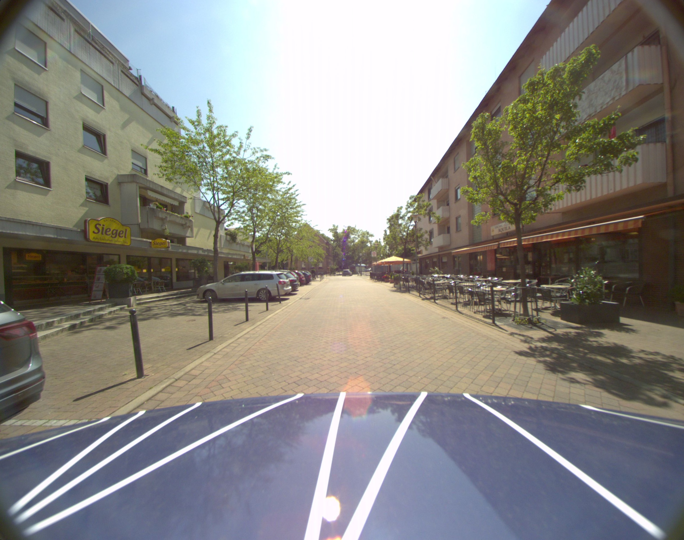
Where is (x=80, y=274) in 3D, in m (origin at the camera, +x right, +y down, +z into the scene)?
(-17.42, 0.11, 15.92)

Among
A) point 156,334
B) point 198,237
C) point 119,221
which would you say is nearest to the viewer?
point 156,334

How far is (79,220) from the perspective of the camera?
1186 centimetres

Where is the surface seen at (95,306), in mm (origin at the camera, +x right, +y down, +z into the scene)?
(-10354, 1404, 10036)

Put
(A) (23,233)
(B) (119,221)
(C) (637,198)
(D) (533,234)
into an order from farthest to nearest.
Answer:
(B) (119,221) → (D) (533,234) → (A) (23,233) → (C) (637,198)

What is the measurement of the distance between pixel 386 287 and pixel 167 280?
16639mm

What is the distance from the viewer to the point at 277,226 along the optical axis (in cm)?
2235

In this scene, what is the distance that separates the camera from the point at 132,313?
972 centimetres

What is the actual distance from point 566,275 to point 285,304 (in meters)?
12.9

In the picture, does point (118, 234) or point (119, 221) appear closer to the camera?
point (118, 234)

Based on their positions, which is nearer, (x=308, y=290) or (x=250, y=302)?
(x=250, y=302)

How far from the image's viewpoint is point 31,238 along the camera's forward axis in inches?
333

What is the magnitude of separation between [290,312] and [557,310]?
8.93 metres

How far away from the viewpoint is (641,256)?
7.47 meters

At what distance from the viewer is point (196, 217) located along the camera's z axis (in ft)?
70.4

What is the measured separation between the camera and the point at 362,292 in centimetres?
1585

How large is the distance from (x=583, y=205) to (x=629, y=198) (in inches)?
41.9

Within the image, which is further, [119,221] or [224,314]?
[119,221]

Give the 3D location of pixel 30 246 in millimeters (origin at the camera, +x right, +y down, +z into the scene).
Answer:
(-13060, -1113, 10026)

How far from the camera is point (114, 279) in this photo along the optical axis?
9995mm

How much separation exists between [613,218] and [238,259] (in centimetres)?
2928

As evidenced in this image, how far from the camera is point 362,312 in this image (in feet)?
29.7

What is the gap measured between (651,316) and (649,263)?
174cm
